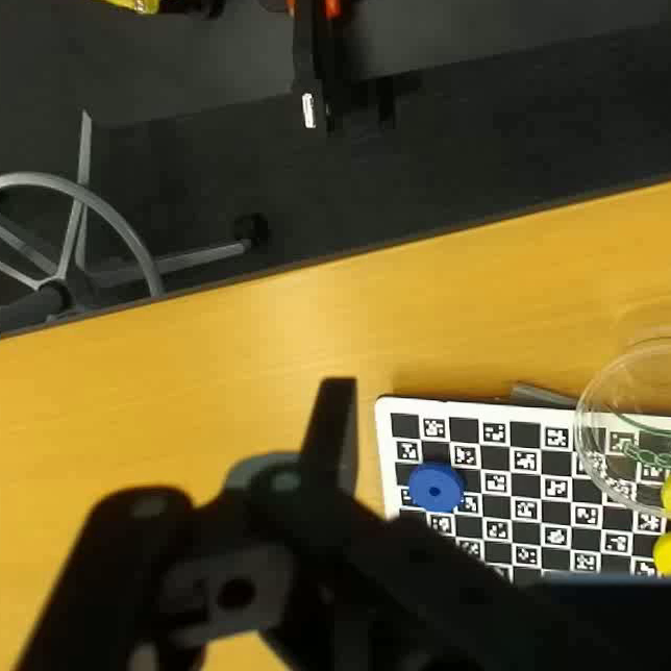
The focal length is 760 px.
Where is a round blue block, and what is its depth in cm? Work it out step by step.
Location: (436, 489)
Edges: (407, 487), (464, 487)
Apparent size = 464 - 407 = 57 px
True size: about 3.9 cm
Depth = focal length * true size / apparent size = 760 * 3.9 / 57 = 52.0 cm
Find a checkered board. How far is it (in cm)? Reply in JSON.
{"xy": [527, 503], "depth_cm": 51.4}
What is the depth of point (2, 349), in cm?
60.9
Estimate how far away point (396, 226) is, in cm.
166.3
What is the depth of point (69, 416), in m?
0.615
